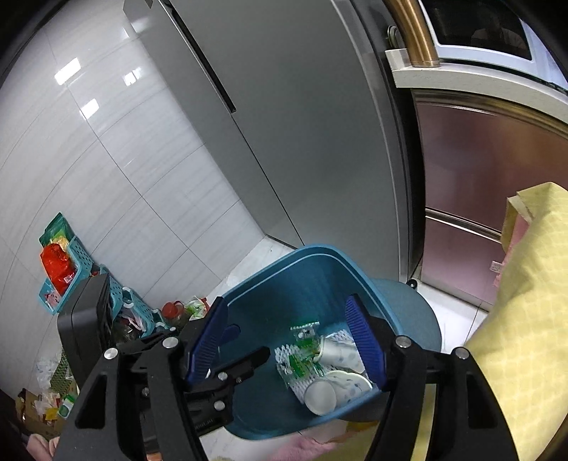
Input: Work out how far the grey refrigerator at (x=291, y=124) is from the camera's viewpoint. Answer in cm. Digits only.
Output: 52.4
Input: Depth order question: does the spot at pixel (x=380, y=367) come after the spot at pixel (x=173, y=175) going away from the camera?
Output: Nope.
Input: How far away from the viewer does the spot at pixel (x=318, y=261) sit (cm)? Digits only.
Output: 29.6
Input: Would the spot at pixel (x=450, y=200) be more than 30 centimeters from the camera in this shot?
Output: Yep.
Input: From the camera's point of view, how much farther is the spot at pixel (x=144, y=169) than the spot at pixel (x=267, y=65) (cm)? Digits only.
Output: 43.5
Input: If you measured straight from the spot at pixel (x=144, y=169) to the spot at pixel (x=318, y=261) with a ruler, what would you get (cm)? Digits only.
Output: 97.1
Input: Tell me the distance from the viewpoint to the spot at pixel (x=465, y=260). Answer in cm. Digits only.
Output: 50.4
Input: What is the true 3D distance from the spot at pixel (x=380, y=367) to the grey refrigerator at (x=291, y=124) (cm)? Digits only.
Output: 59.1
